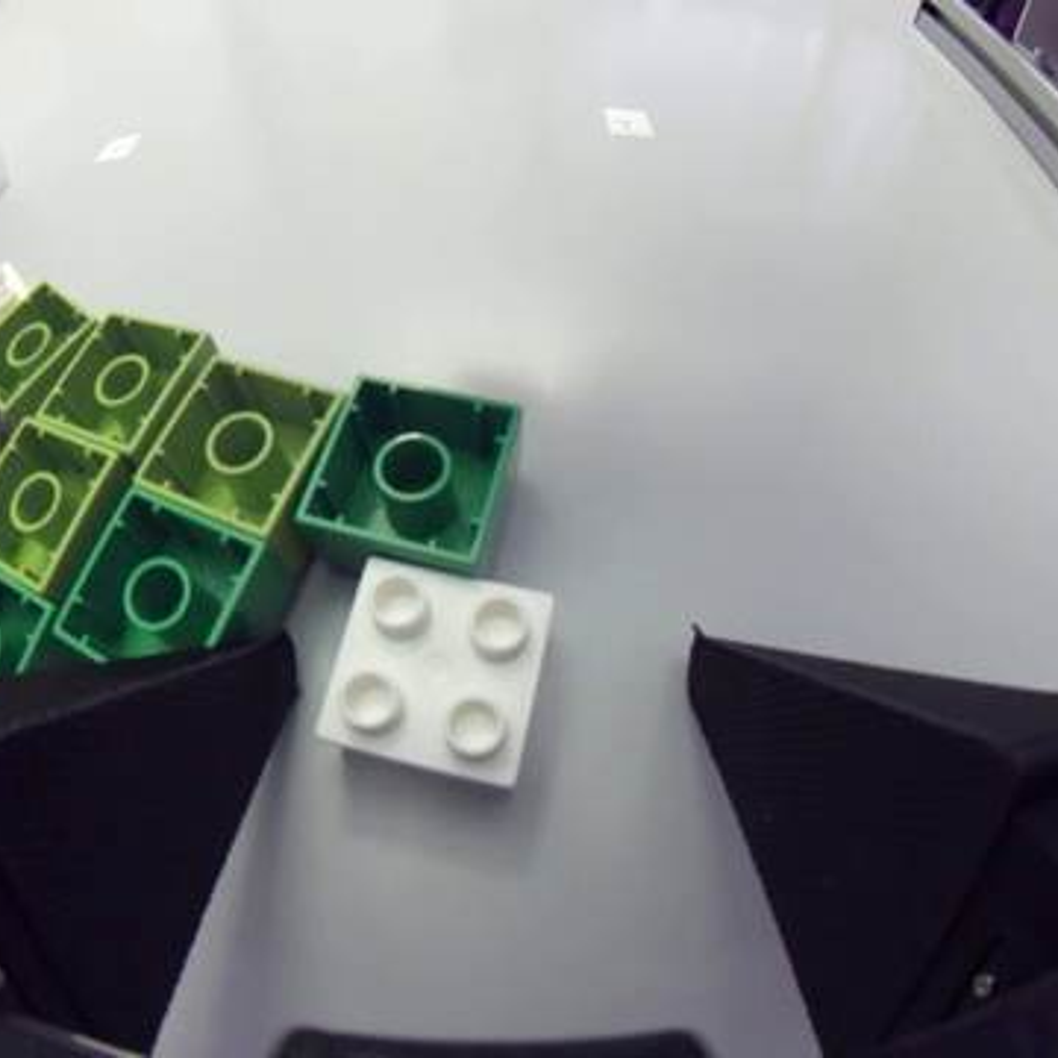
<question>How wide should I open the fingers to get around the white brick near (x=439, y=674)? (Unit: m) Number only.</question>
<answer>0.031</answer>
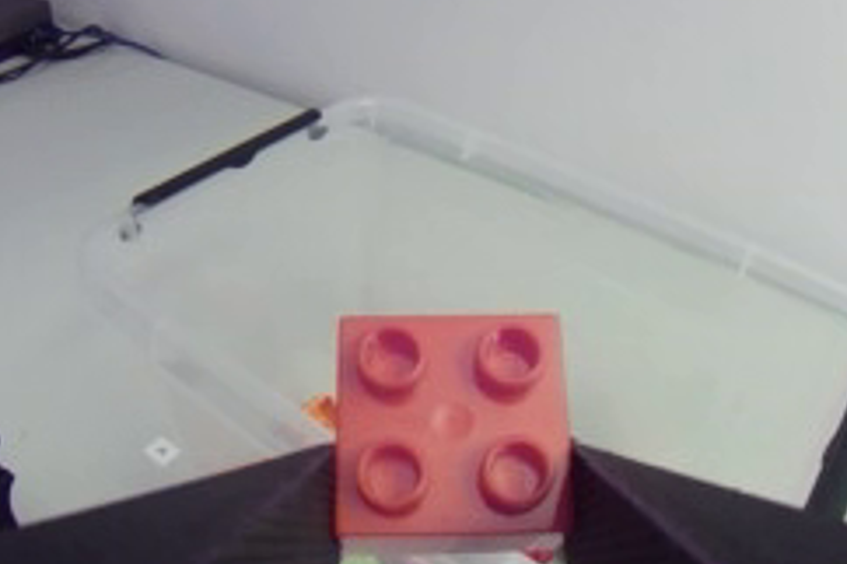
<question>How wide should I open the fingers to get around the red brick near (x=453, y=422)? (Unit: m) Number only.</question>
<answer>0.029</answer>
